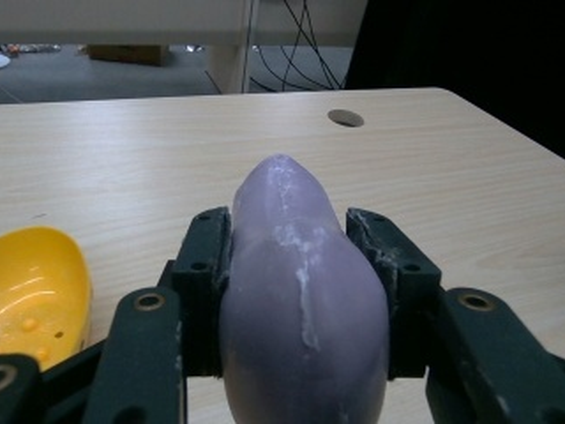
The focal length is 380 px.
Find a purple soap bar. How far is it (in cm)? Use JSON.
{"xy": [302, 322], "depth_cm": 6.3}
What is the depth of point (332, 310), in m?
0.064
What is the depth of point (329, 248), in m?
0.073
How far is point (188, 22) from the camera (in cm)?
172.7
